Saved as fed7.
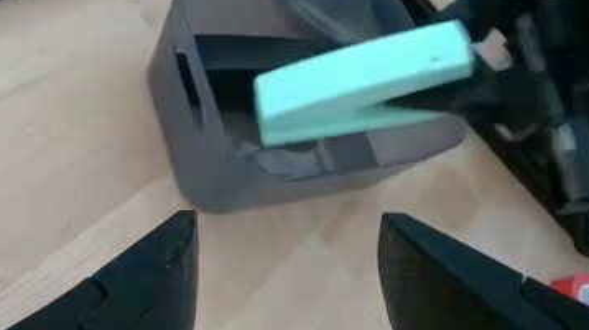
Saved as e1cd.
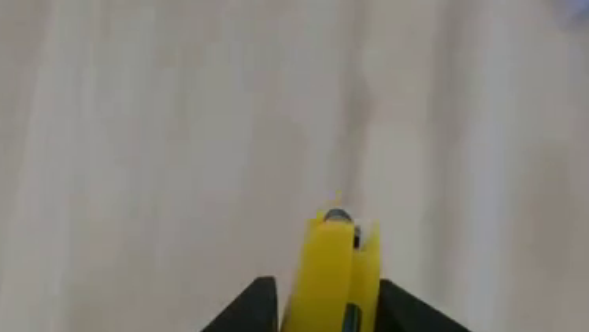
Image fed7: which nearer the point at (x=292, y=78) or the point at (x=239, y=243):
point at (x=292, y=78)
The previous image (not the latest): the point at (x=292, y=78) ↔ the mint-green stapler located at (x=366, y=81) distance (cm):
4.0
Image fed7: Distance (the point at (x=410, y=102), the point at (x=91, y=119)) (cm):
19.3
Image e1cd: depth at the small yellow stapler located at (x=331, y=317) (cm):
8.9
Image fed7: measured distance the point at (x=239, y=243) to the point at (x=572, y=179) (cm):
19.0
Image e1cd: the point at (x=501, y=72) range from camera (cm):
27.5
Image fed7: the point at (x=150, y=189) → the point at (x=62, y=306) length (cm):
26.8
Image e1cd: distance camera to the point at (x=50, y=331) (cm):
19.3
